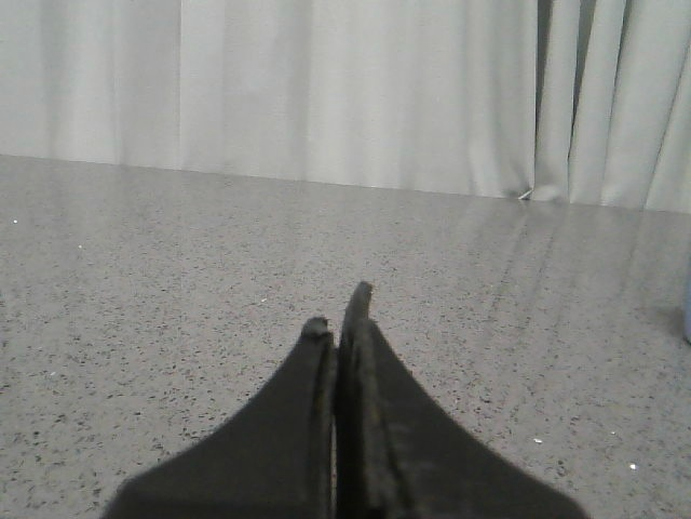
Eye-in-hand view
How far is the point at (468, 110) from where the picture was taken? Close to 76.1 centimeters.
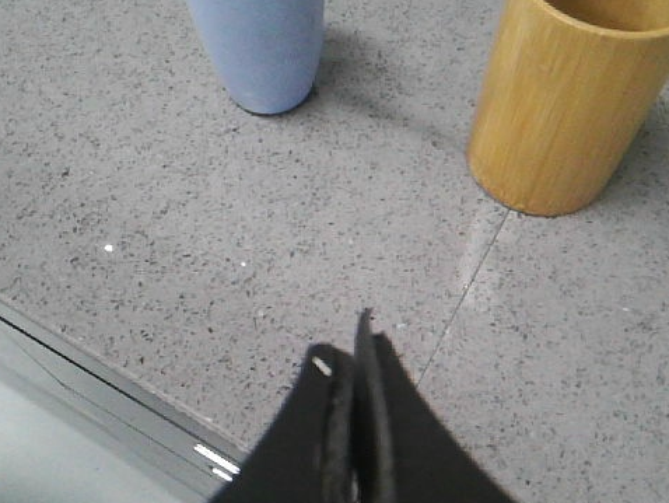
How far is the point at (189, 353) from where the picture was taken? Close to 34.1 centimeters.
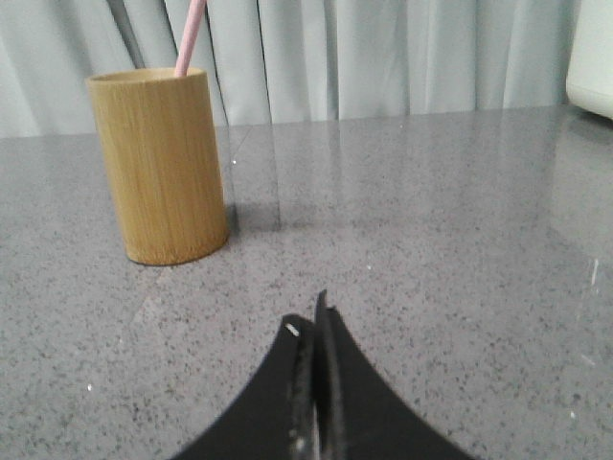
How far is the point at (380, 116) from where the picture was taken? Close to 74.6 centimeters.
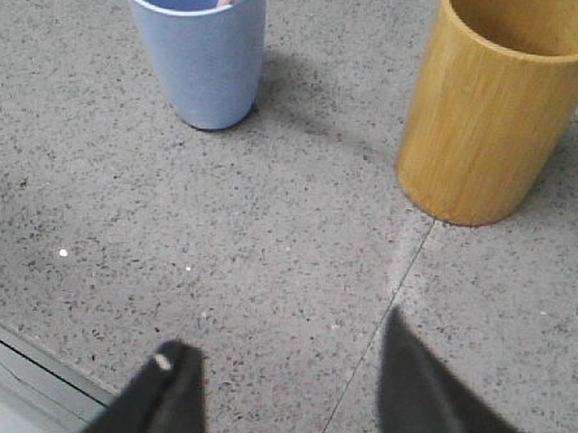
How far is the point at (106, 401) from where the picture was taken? Close to 32.5 centimeters.
